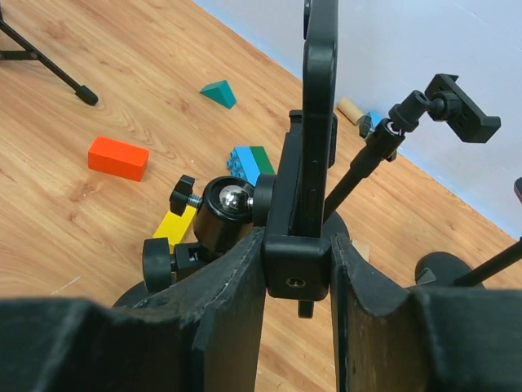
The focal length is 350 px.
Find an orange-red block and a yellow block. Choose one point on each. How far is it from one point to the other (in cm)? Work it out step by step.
Orange-red block: at (117, 158), depth ≈ 34.4 cm
Yellow block: at (174, 224), depth ≈ 34.0 cm
Difference in the image plane ≈ 8.7 cm
Depth difference = 34.4 − 34.0 = 0.4 cm
Distance = √(difference in the image plane² + depth difference²) = √(8.7² + 0.4²) = 8.7 cm
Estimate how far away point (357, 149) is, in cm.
58.5
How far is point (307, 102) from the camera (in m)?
0.090
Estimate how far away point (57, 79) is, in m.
0.402
